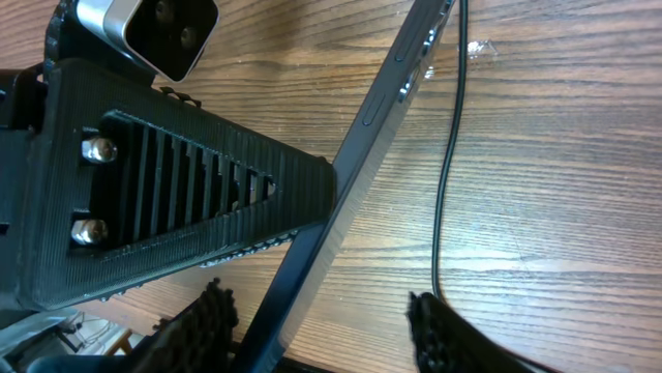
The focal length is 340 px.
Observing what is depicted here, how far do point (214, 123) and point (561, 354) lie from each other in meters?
0.330

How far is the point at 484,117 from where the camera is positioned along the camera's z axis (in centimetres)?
22.4

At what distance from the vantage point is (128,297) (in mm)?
562

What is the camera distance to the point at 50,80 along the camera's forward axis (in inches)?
3.04

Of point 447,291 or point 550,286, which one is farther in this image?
point 447,291

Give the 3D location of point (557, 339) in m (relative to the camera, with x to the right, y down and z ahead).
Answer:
(0.186, 0.125, 0.271)

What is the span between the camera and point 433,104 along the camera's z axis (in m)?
0.233

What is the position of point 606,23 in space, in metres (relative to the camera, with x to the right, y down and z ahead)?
(0.151, -0.087, 0.180)

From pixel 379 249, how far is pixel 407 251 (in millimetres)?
25

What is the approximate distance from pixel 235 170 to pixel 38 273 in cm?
4.9

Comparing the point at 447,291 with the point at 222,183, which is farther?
the point at 447,291

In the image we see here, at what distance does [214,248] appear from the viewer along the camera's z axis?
85mm

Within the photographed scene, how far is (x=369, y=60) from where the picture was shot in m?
0.239

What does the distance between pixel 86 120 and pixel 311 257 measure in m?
0.065

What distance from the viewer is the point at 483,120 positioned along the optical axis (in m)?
0.225

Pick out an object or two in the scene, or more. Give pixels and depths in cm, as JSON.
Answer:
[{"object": "table", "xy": [445, 197], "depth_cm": 25.9}]

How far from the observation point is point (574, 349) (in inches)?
10.55

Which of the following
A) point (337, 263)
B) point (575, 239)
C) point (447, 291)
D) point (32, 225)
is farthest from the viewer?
point (337, 263)
